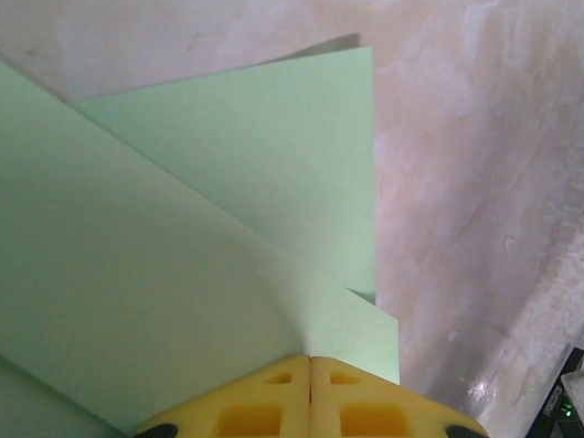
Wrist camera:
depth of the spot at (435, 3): 9.9 centimetres
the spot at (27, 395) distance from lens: 5.4 centimetres
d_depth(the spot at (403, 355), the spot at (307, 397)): 5.9 centimetres
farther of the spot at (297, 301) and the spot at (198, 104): the spot at (297, 301)
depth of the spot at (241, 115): 6.7 centimetres
